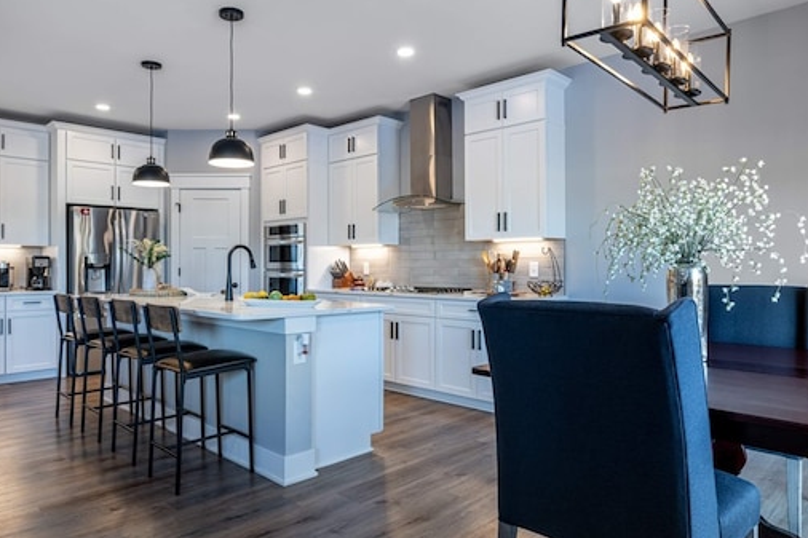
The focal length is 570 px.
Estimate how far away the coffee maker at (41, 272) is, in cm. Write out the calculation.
Edge pixels: (39, 254), (39, 290)
True size ≈ 36.9 cm
Size in pixels = 290 − 254 = 36 px
Depth = focal length × true size ÷ size in pixels = 570 × 36.9 ÷ 36 = 584.2 cm
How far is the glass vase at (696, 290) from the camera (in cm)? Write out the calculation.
Edge pixels: (704, 266), (704, 362)
True size ≈ 33.0 cm
Size in pixels = 362 − 266 = 96 px
Depth = focal length × true size ÷ size in pixels = 570 × 33.0 ÷ 96 = 195.9 cm
